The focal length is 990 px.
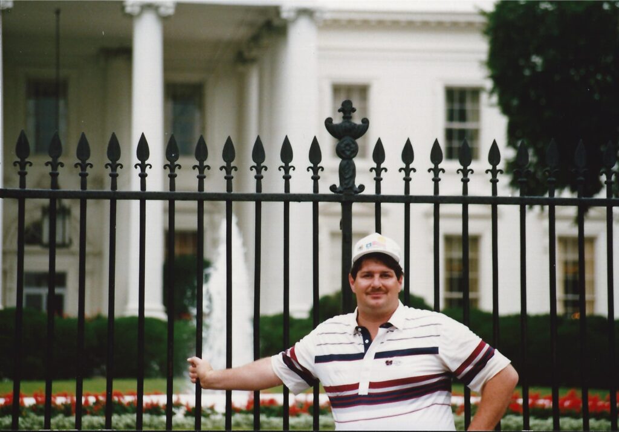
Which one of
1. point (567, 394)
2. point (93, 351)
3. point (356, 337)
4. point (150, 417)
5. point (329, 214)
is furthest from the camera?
point (329, 214)

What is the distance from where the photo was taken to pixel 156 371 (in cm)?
1720

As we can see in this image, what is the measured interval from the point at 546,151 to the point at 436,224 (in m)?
0.74

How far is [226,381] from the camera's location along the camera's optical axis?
15.1 feet

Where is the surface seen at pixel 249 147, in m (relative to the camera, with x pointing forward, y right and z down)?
(27.02, -1.63, -1.89)

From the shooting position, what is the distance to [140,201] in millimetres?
5203

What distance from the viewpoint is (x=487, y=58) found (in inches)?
811

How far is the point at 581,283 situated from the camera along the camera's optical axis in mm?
5543

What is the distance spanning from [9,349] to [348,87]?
15.7 meters

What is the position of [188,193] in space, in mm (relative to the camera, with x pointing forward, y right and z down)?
(5312, -650, -124)

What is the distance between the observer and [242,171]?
89.8 ft

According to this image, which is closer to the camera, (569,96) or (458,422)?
(458,422)

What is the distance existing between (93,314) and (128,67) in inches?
263

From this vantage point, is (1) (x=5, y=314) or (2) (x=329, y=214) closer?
(1) (x=5, y=314)

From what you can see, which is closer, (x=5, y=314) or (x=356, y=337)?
(x=356, y=337)

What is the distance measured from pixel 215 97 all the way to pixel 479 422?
24.1 m

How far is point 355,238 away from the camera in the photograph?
27.8 m

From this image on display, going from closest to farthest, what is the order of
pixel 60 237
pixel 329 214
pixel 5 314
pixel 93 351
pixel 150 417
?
1. pixel 150 417
2. pixel 5 314
3. pixel 93 351
4. pixel 60 237
5. pixel 329 214

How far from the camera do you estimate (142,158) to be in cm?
526

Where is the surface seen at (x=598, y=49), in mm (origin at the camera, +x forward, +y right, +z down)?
(18766, 5508, -3165)

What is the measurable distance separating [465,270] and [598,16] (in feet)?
48.1

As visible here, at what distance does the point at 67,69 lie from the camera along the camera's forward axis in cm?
2709

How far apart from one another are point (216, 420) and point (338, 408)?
5661 mm
